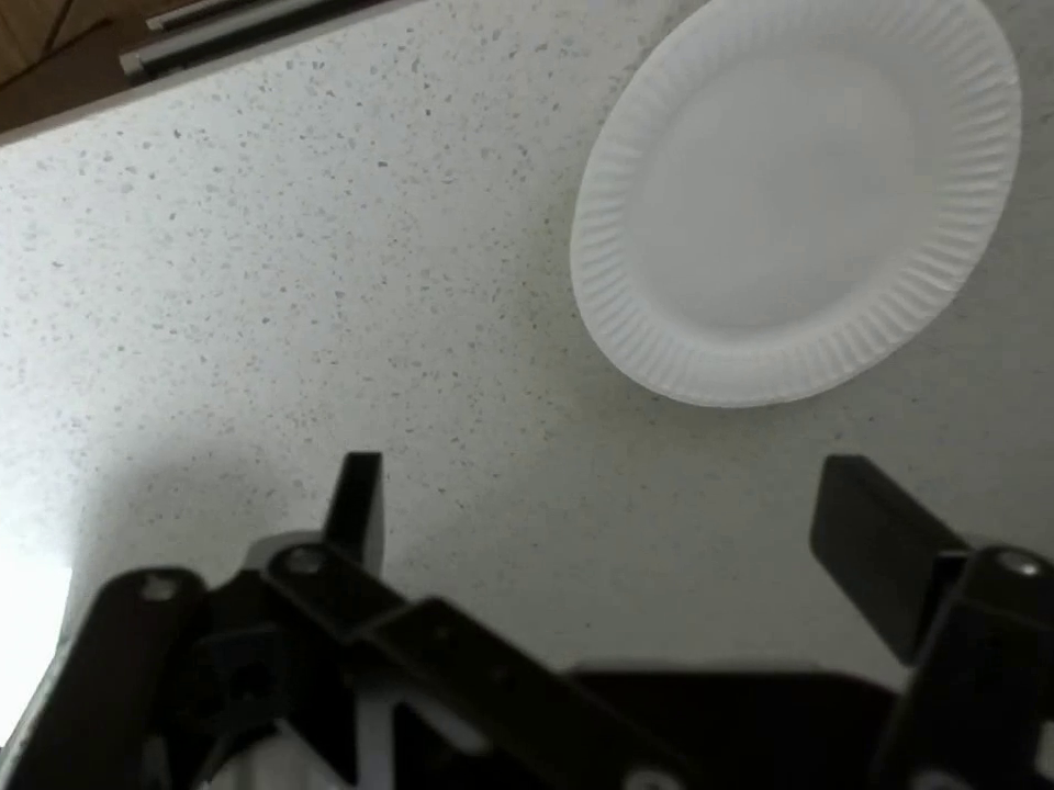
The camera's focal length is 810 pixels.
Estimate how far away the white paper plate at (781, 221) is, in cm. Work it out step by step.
Actual span ≈ 22.4 cm
Opposite edges: (575, 204), (1005, 204)
Apparent span = 1005 − 575 = 430 px
Distance from the camera = focal length × actual span / apparent span = 810 × 22.4 / 430 = 42.2 cm
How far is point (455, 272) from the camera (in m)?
0.399
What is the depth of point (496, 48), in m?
0.344
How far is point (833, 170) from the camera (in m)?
0.392
